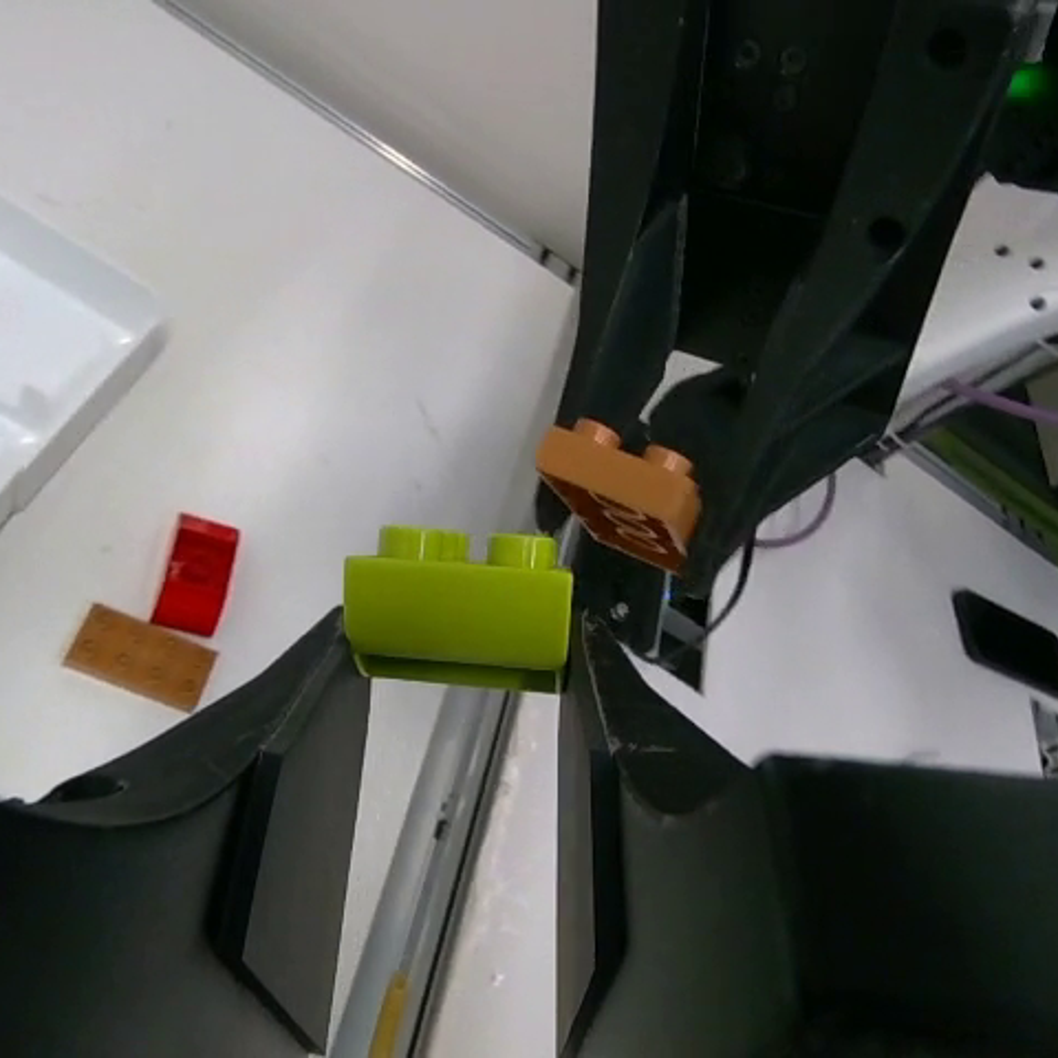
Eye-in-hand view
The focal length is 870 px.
If the image were flipped top-to-bottom, would the yellow-green studded plastic brick at column 435, row 616 lie to the right or left of the red lego at column 206, row 545?
=> Right.
To slide the orange studded plastic brick at column 117, row 649 toward the centre of the photo, which side of it should I push, right or left?
=> Left.
If you subtract the horizontal image position of the yellow-green studded plastic brick at column 435, row 616 from that of the red lego at column 206, row 545, measured from the left edge, is the result positive?
=> No.
In a depth map coloured red for near and blue for far, would the yellow-green studded plastic brick at column 435, row 616 be redder than the orange studded plastic brick at column 117, row 649?
=> Yes.
Which would a tape measure from the camera show a bigger reading for, the yellow-green studded plastic brick at column 435, row 616 or the red lego at column 206, row 545?
=> The red lego.
